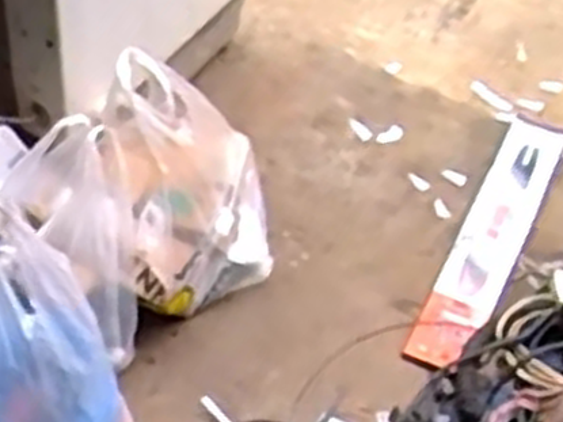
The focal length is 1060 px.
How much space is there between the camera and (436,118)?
1834 mm

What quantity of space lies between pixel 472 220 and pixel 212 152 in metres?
0.46

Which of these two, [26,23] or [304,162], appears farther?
[304,162]

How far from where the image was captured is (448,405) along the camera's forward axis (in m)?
1.42

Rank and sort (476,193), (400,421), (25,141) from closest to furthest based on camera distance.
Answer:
(400,421), (25,141), (476,193)

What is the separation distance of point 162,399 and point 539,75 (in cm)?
104.6

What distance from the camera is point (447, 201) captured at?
1.69 metres

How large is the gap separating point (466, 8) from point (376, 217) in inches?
31.07

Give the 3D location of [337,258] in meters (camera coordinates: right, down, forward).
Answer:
(0.084, 0.072, 1.609)

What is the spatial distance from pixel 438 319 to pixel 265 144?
453 mm

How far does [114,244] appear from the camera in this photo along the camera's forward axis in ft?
4.58

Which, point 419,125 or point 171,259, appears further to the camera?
point 419,125

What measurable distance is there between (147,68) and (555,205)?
0.71 meters

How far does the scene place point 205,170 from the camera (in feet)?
4.71

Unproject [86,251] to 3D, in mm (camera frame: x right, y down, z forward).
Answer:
(-259, 54, 1391)

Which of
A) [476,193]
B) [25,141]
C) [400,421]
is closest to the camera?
[400,421]

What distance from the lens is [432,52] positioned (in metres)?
2.24

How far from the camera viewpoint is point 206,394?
1.45 m

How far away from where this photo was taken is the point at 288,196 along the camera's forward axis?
175.3 cm

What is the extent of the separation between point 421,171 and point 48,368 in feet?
2.60

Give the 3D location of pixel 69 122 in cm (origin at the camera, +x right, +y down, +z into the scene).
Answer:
(-28.3, -11.8, 140.4)

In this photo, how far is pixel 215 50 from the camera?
6.225 ft
